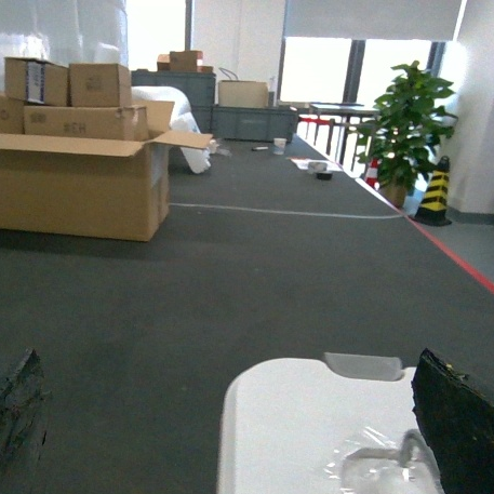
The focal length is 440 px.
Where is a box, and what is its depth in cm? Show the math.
Location: (98, 83)
Edges: (70, 84), (131, 84)
Apparent size = 131 − 70 = 61 px
Real size ≈ 15.6 cm
Depth = focal length × real size / apparent size = 440 × 15.6 / 61 = 112.5 cm
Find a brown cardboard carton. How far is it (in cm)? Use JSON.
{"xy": [2, 112], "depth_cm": 107.9}
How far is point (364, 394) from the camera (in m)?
0.34
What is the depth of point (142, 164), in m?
1.03
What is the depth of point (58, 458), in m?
0.48
